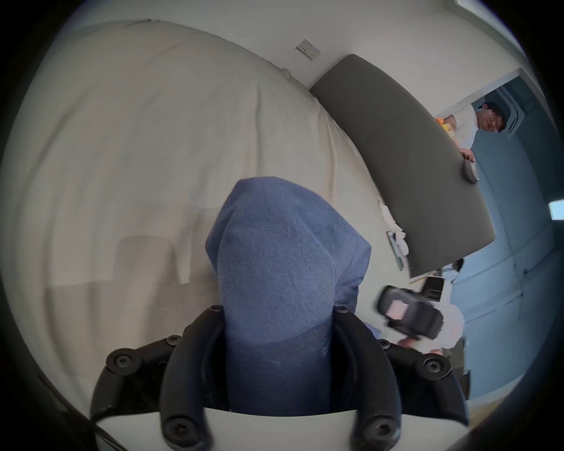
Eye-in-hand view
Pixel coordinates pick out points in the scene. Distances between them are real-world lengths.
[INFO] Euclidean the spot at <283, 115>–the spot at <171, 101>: 29.2 centimetres.
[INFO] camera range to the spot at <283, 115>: 37.8 centimetres.
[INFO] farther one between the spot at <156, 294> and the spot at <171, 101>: The spot at <171, 101>.
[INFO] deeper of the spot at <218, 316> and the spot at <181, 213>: The spot at <181, 213>.
